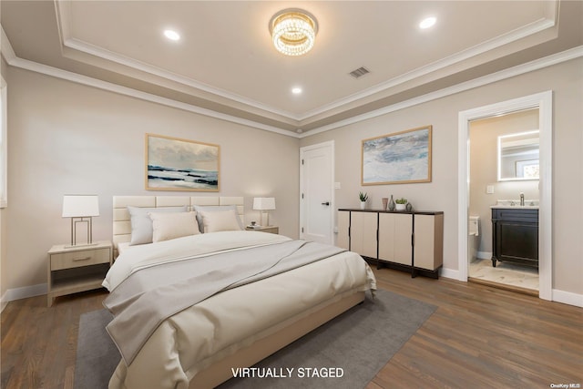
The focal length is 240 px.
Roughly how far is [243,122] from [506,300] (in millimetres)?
4464

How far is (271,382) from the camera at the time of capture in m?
1.45

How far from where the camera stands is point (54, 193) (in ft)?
9.07

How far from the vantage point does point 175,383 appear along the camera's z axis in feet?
3.55

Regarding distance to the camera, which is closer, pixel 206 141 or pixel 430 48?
pixel 430 48

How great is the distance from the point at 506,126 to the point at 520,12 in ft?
8.97

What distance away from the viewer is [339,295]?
2115 millimetres

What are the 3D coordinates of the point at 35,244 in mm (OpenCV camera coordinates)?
(-2859, 561, 2680)

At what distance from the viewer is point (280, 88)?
3.61 m

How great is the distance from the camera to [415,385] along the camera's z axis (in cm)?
141

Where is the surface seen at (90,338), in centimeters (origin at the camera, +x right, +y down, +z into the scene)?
(-156, 112, 186)

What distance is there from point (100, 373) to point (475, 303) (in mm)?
3253

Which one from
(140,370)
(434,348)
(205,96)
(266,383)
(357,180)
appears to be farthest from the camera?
(357,180)

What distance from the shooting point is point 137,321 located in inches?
50.1

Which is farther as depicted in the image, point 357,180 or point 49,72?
point 357,180

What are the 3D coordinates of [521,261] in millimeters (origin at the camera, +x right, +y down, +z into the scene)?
(3512, 1015, 3656)

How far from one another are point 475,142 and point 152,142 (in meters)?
5.60

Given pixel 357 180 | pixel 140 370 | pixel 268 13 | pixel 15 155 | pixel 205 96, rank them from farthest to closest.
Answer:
pixel 357 180 → pixel 205 96 → pixel 15 155 → pixel 268 13 → pixel 140 370

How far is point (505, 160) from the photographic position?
14.0 ft

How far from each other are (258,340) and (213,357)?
307 mm

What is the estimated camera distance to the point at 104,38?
2449 millimetres

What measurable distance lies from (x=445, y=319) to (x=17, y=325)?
12.2ft

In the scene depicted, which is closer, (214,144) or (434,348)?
(434,348)
